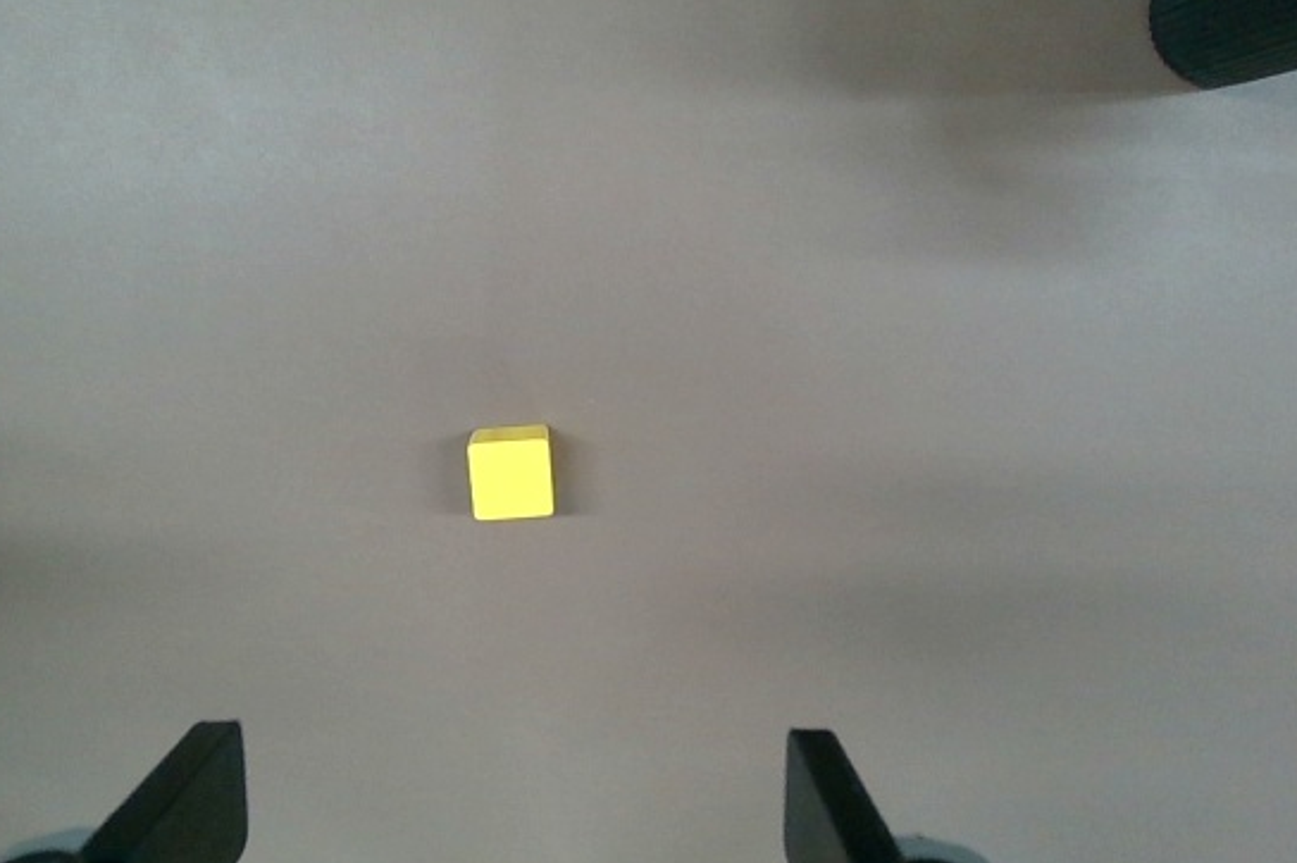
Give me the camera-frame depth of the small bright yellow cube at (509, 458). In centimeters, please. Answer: 55.8
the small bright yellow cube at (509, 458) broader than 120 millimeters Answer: no
